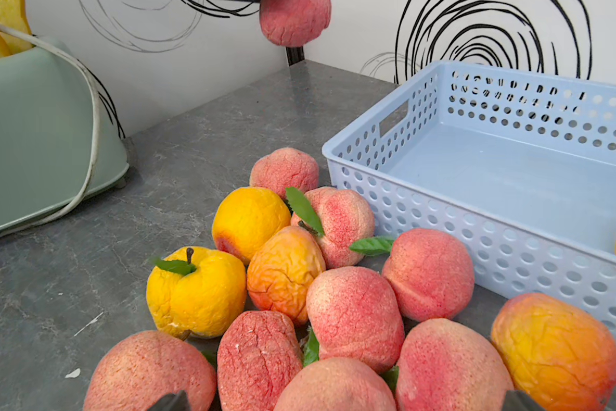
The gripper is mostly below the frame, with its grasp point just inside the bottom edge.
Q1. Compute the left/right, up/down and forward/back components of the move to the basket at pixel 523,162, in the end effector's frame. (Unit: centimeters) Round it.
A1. The gripper should go 21 centimeters right, 5 centimeters down and 33 centimeters forward.

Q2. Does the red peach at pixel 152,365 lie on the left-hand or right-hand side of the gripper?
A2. Going by the photo, left.

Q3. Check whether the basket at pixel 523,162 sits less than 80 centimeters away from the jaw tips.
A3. Yep.

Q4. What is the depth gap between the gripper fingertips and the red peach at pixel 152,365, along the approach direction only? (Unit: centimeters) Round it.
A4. Around 8 centimeters to go.

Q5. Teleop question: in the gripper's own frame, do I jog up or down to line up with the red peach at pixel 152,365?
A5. You'd move down.

